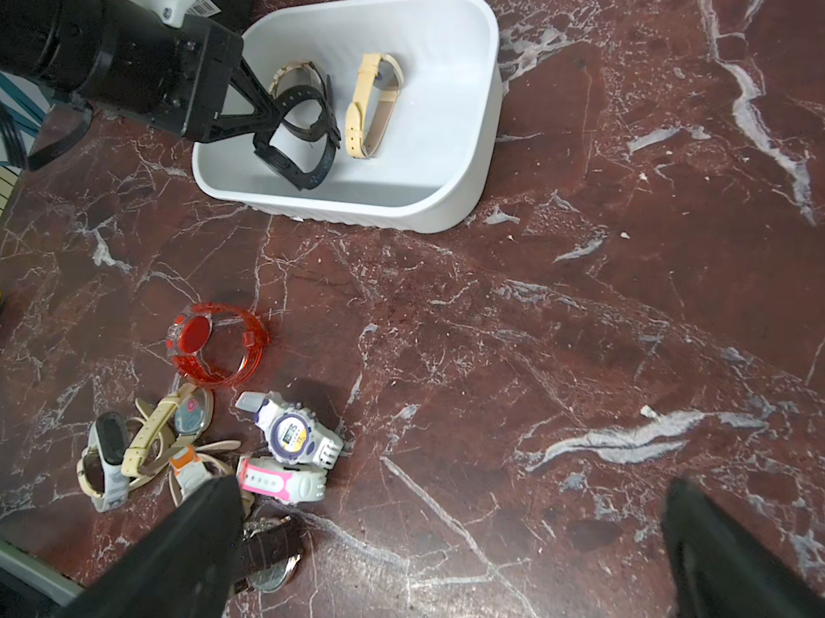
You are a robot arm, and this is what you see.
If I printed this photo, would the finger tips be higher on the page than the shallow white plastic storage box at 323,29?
no
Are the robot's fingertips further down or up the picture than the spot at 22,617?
up
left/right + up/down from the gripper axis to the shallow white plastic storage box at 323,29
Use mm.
left 104 mm, then up 71 mm
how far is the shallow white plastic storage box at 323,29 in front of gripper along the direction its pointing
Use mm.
about 355 mm
